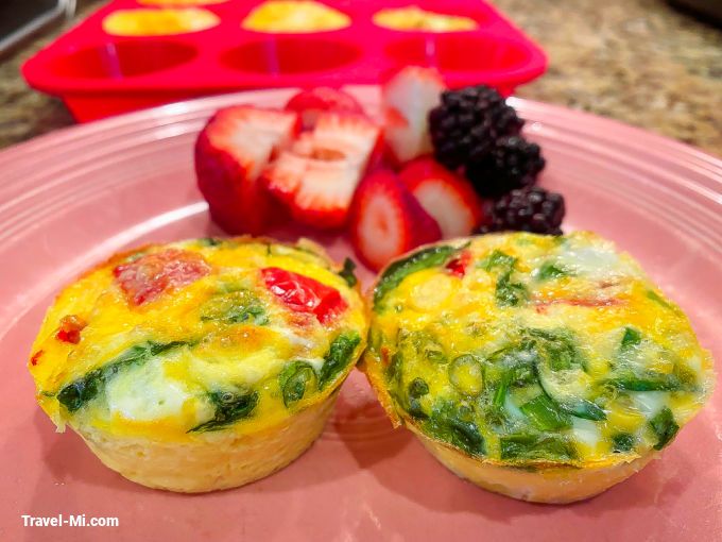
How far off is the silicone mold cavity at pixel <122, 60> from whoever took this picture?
The depth is 39 cm.
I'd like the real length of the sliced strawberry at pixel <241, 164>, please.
Around 4 cm, longest side.
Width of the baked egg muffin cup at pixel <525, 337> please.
8 cm, roughly.
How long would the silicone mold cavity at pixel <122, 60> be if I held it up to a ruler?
Estimated 6 cm.
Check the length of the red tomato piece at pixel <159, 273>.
It's 2 cm long.
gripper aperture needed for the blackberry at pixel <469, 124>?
Something like 2 cm.
